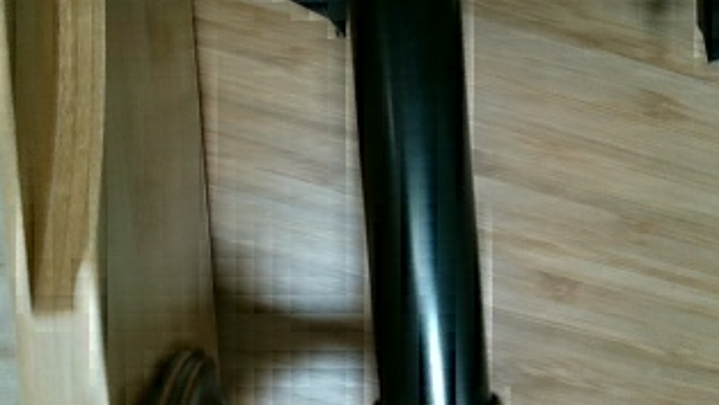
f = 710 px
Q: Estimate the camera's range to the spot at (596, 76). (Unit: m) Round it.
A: Approx. 0.21 meters
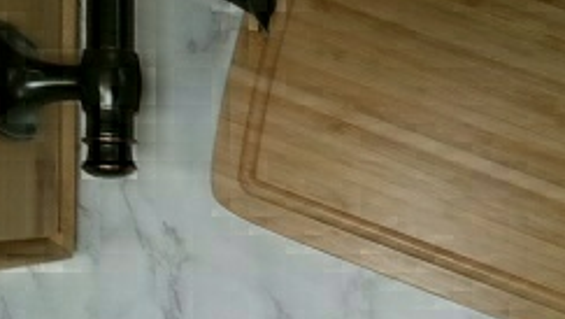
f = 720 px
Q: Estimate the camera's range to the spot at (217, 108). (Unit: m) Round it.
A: Approx. 0.42 meters
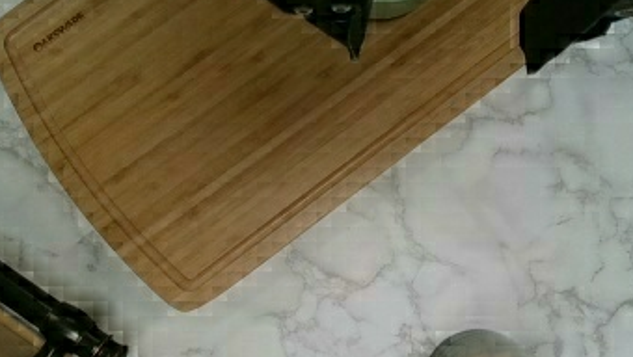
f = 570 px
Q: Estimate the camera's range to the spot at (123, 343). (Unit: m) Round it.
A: Approx. 0.49 meters
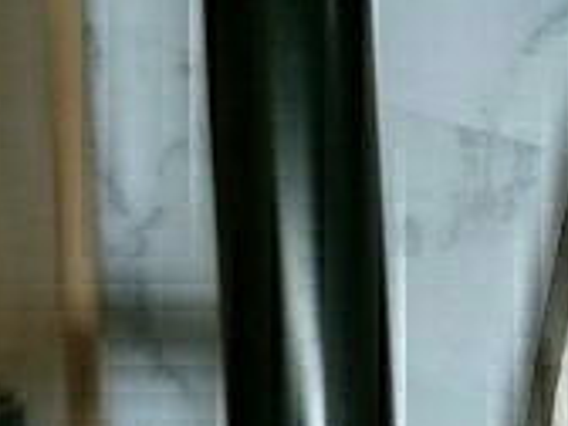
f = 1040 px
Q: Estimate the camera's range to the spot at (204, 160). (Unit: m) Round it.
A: Approx. 0.22 meters
